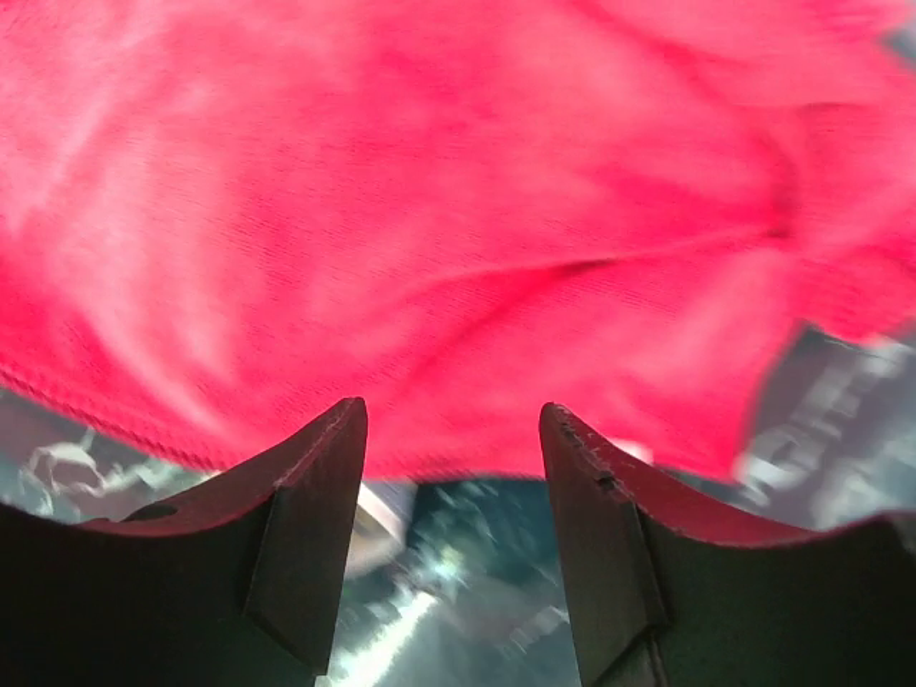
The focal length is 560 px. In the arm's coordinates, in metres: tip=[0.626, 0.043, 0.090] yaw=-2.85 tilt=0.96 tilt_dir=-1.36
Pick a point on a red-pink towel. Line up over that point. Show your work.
Red-pink towel: at (460, 213)
Spot straight below the gripper: (439, 416)
Gap right in the picture ≈ 0.005 m
Gap up in the picture ≈ 0.065 m
Picture right, in the arm's axes = (cos(yaw), sin(yaw)) = (cos(-2.85), sin(-2.85)) = (-0.958, -0.287)
Picture up, in the arm's axes = (-sin(yaw), cos(yaw)) = (0.287, -0.958)
Move = gap right × picture right + gap up × picture up = 0.005 × (-0.958, -0.287) + 0.065 × (0.287, -0.958) = (0.014, -0.064) m
Target = tip + move = (0.626, 0.043) + (0.014, -0.064) = (0.640, -0.021) m
Length of the move = √(0.014² + (-0.064)²) = 0.066 m
Lined up already (within 0.02 m)? 0.066 ≥ 0.02, so no
